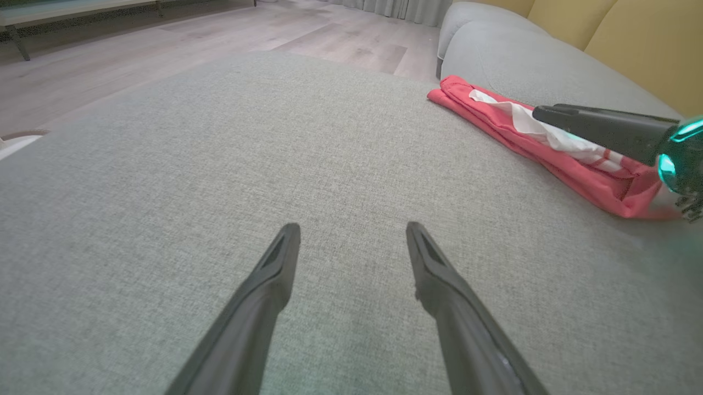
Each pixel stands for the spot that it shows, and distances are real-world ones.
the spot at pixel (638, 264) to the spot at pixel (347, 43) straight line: 213.0 cm
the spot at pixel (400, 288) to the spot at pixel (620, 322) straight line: 12.2 cm
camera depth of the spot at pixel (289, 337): 12.0 cm
